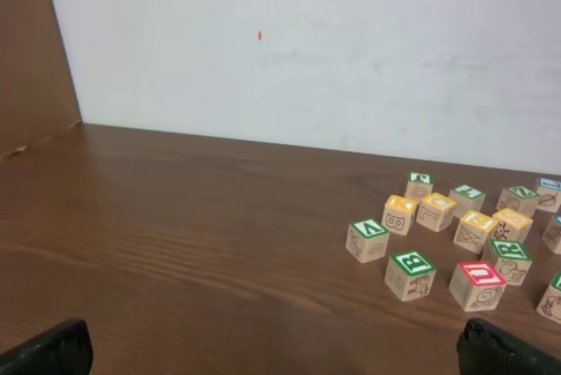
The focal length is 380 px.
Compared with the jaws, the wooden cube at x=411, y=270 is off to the right.
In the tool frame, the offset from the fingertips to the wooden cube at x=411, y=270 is 4.7 inches to the right, 4.6 inches down and 7.6 inches forward.
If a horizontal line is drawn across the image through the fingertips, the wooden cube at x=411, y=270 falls above it.
